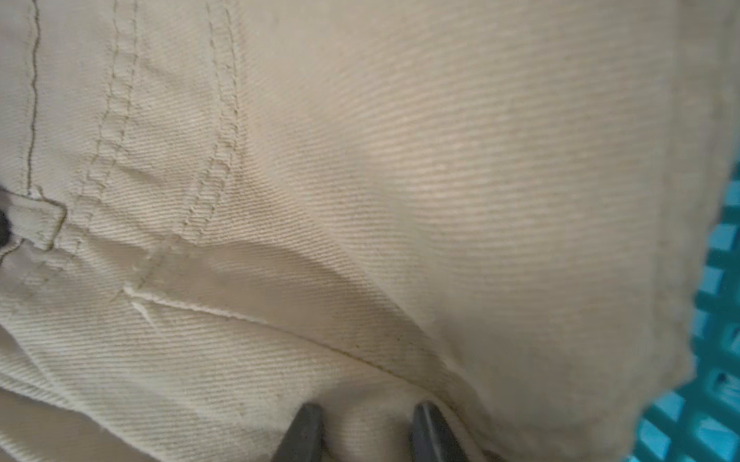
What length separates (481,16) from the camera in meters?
0.065

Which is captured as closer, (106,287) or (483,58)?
(483,58)

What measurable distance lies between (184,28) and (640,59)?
113 millimetres

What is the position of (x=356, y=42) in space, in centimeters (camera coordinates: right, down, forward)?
(-0.3, -3.9, 7.6)

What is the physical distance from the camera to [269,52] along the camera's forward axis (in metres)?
0.090

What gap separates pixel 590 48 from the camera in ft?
0.202

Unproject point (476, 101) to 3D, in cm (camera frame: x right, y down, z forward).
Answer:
(2.1, -2.4, 6.9)

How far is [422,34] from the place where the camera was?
0.227ft

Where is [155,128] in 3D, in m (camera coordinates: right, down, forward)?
(-0.068, -0.030, 0.110)

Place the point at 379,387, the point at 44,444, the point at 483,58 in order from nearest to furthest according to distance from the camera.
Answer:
1. the point at 483,58
2. the point at 379,387
3. the point at 44,444

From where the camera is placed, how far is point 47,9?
0.116m

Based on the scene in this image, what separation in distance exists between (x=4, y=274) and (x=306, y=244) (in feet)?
0.353

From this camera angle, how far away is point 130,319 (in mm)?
108

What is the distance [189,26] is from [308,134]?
4.9cm

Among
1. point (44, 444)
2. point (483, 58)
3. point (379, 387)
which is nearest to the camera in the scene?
point (483, 58)

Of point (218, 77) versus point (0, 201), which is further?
point (0, 201)

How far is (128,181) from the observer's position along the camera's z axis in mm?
113

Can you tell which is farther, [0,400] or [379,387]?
[0,400]

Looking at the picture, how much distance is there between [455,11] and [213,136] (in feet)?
0.248

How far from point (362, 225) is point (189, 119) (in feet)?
0.207

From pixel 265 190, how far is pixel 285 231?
1.3cm

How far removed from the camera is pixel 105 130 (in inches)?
4.49

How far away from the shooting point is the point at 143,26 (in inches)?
4.12
